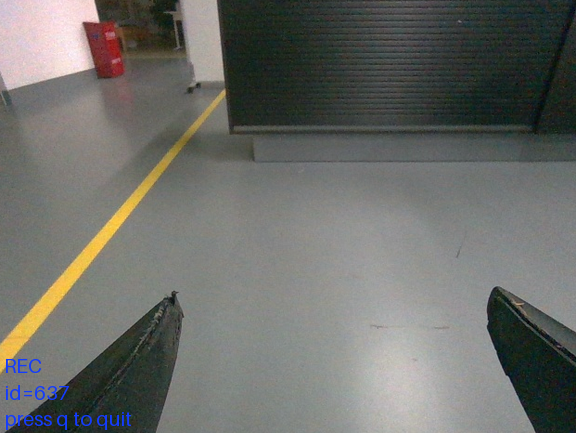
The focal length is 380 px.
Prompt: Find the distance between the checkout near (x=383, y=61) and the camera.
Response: ~59.3 in

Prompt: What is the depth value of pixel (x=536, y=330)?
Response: ~3.0 in

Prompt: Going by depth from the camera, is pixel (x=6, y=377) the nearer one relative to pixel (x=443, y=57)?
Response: Yes

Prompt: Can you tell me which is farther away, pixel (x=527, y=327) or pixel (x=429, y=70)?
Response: Pixel (x=429, y=70)

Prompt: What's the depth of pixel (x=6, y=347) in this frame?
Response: ~32.7 in

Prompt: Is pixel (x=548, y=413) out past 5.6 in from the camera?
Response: No

